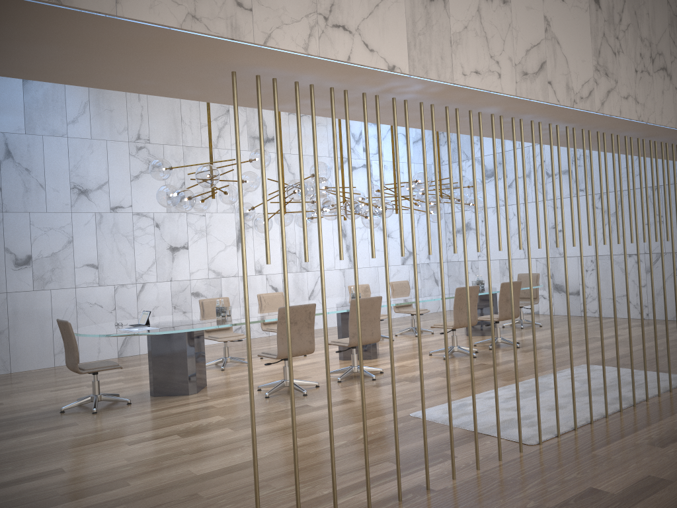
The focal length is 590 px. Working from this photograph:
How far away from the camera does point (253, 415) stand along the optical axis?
9.67ft

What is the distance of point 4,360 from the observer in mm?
9037

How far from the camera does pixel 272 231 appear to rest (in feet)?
39.5

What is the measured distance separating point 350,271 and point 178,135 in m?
4.74

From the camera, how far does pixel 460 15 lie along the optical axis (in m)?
3.63

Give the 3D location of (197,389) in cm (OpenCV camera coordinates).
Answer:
(-165, 159, 687)

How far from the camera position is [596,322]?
438 inches

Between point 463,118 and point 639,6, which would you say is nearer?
point 463,118

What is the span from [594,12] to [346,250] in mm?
8939

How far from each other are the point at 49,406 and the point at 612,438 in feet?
19.0

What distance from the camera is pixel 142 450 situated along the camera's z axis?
480 cm

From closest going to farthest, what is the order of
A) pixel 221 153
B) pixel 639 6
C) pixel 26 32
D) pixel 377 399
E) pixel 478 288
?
pixel 26 32 → pixel 639 6 → pixel 377 399 → pixel 478 288 → pixel 221 153

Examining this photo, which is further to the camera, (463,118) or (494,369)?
(463,118)

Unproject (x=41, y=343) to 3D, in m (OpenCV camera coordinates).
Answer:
(-4.74, 1.43, 9.36)

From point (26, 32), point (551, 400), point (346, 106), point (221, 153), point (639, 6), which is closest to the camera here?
point (26, 32)

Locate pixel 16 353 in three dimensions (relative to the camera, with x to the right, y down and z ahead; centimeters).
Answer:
(-502, 155, 915)

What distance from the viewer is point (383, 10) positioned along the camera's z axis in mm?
3237

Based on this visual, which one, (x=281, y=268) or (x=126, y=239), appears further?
(x=281, y=268)

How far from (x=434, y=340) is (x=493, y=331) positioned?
5937mm

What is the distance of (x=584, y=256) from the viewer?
12122 millimetres

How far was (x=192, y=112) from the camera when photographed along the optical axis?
11072 millimetres

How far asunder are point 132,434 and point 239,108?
7820 mm

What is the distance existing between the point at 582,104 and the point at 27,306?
8.53 meters
